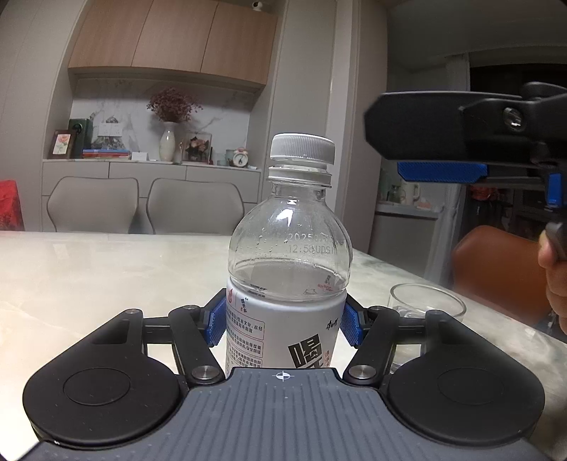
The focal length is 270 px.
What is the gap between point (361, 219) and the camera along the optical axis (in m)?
1.520

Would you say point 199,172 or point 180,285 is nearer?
point 180,285

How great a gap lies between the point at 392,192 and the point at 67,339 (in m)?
2.453

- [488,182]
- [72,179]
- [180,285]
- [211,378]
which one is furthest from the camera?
[72,179]

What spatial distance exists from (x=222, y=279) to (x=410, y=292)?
0.283 metres

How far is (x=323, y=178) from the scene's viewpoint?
10.6cm

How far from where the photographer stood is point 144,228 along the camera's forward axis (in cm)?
120.4

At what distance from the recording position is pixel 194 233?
1.169 m

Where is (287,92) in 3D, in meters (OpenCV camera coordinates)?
(0.019, -0.840, 1.425)

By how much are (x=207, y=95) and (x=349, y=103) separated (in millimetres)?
919

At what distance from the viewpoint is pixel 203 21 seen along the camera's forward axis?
1.166m

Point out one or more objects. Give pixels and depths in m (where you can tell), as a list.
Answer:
- clear glass (427, 307)
- bottle (288, 269): 0.098 m

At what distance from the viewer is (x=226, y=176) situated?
138.9 cm

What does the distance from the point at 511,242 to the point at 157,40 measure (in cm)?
192.8

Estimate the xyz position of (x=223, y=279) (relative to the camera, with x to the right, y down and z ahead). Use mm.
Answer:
(-97, 73, 408)

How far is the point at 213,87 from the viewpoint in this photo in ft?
5.056

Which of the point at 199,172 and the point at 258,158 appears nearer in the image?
the point at 199,172

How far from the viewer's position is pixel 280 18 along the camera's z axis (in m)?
1.311
